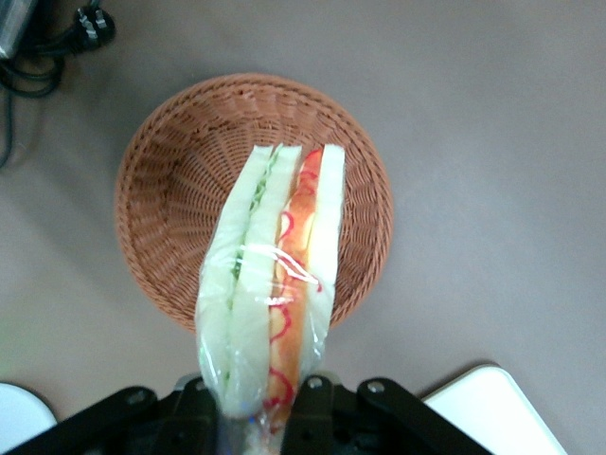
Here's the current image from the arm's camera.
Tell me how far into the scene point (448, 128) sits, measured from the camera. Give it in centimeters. approx. 40.9 centimeters
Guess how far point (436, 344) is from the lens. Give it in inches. approx. 18.5 inches
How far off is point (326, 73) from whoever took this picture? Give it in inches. approx. 15.7 inches
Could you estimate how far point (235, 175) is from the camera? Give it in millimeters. approx. 414 millimeters
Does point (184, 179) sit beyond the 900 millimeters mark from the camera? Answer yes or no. no
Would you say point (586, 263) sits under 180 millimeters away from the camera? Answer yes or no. no
